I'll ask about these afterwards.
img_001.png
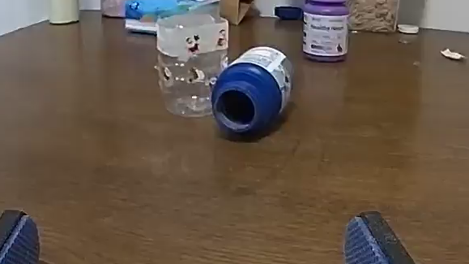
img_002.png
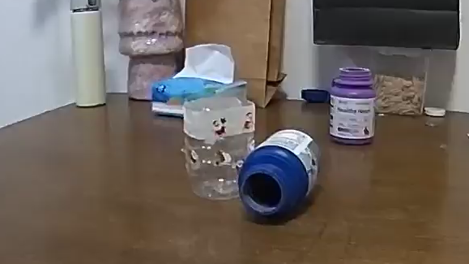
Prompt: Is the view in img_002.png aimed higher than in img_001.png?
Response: yes

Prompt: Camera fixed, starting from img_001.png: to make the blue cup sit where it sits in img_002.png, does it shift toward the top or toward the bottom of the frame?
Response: toward the bottom

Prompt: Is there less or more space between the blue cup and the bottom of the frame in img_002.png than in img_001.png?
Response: less

